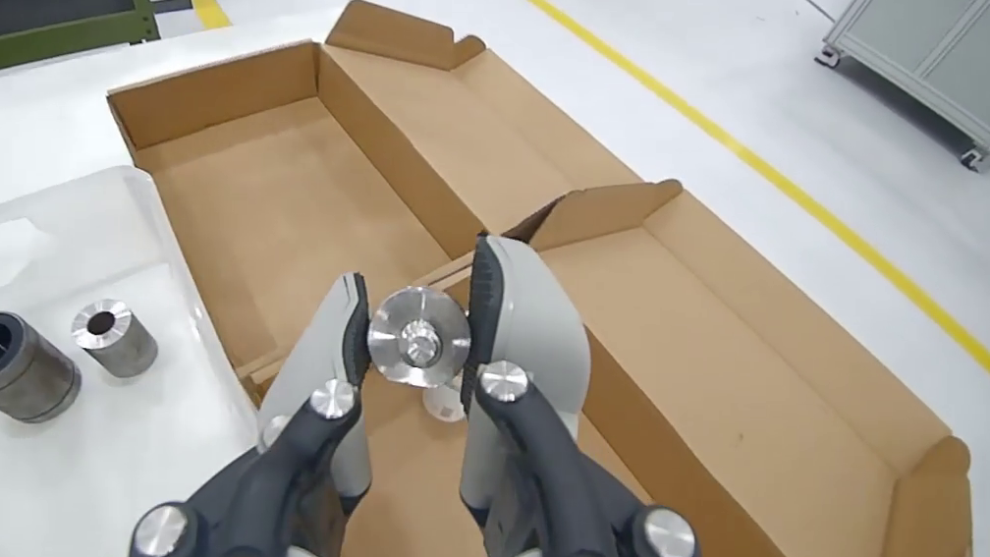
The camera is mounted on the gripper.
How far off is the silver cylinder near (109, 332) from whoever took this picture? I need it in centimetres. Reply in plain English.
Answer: The z-distance from the camera to the silver cylinder near (109, 332) is 31.0 cm.
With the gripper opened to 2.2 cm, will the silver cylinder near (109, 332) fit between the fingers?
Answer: No.
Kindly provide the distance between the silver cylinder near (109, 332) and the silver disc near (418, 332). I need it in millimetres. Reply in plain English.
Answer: The Euclidean distance from the silver cylinder near (109, 332) to the silver disc near (418, 332) measures 293 mm.
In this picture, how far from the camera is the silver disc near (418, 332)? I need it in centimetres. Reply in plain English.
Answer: The distance from the camera to the silver disc near (418, 332) is 11.3 cm.
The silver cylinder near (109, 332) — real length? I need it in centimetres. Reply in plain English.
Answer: Judging from the image, the silver cylinder near (109, 332) is about 6.0 cm long.
